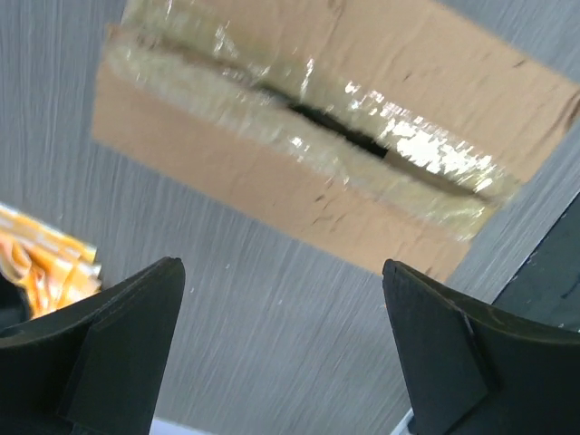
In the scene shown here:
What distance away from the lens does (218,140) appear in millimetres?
221

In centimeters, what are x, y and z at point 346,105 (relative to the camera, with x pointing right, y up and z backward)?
(3.4, 7.0, -21.9)

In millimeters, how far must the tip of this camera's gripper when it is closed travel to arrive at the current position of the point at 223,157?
105

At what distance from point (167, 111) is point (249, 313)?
0.272 m

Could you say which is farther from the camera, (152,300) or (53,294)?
(53,294)

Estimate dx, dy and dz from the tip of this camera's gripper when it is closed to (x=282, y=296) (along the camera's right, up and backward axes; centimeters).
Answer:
(-0.6, -7.0, -25.6)

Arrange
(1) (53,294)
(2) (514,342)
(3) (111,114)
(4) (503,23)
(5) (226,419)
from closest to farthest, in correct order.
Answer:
(2) (514,342)
(3) (111,114)
(4) (503,23)
(1) (53,294)
(5) (226,419)

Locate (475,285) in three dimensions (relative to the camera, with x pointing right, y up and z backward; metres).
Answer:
(0.200, -0.072, -0.383)

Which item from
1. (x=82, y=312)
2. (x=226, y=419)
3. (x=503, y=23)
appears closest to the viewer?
(x=82, y=312)

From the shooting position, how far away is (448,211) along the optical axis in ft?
0.790

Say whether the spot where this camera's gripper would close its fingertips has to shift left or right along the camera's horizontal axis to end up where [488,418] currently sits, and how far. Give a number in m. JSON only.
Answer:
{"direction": "right", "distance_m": 0.045}

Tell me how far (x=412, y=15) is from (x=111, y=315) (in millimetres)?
205

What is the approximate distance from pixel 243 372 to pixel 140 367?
390 millimetres

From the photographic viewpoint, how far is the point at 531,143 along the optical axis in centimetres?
21.5

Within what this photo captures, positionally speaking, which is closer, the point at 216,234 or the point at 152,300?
the point at 152,300

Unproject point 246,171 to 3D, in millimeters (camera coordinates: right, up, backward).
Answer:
(-29, 31, -231)

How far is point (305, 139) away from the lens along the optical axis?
216 mm

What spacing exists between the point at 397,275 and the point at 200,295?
32.5cm

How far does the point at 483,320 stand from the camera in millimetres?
81

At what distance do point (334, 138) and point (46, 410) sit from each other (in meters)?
0.185

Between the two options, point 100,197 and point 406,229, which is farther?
point 100,197

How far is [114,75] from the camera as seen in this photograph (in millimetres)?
202

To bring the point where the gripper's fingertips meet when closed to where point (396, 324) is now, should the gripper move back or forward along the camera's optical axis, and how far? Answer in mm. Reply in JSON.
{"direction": "back", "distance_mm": 20}

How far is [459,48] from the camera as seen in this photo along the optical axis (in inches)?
7.83

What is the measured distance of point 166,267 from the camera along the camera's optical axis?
126 millimetres

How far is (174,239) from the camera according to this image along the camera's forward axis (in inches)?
15.09

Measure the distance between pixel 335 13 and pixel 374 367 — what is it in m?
0.396
